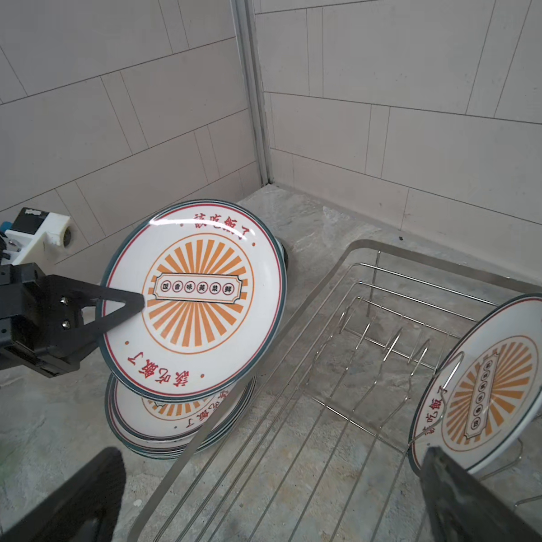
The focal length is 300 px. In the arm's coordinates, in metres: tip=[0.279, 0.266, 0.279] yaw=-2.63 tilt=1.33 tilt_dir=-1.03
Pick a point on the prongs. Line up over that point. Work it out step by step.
Prongs: at (391, 347)
Going straight down, the gripper lands: below the picture
Error right in the picture ≈ 0.146 m
Error up in the picture ≈ 0.225 m
Picture right, in the arm's axes = (cos(yaw), sin(yaw)) = (cos(-2.63), sin(-2.63)) = (-0.872, -0.490)
Picture up, in the arm's axes = (-sin(yaw), cos(yaw)) = (0.490, -0.872)
Move = error right * picture right + error up * picture up = 0.146 * (-0.872, -0.490) + 0.225 * (0.490, -0.872) = (-0.017, -0.268) m
Goal = tip + move = (0.279, 0.266) + (-0.017, -0.268) = (0.262, -0.002) m
Distance to move = sqrt((-0.017)^2 + (-0.268)^2) = 0.269 m
Lined up to begin with (within 0.02 m)? 0.269 >= 0.02, so no
